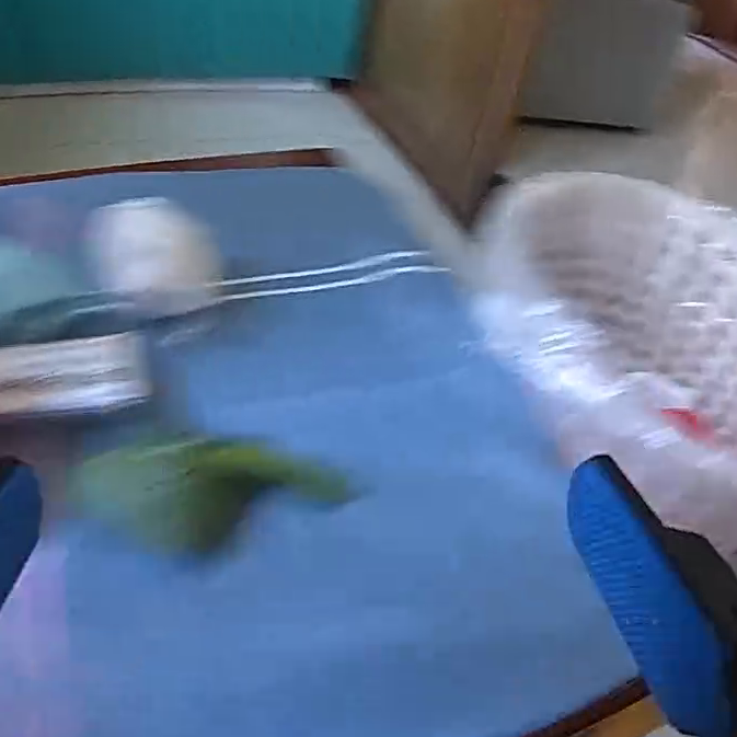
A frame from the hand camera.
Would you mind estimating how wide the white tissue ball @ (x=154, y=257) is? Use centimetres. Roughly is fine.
6 centimetres.
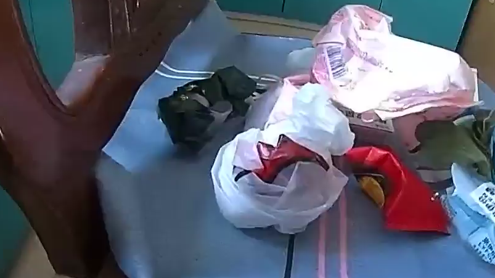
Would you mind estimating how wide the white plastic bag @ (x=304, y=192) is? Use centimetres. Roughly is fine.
7 centimetres.
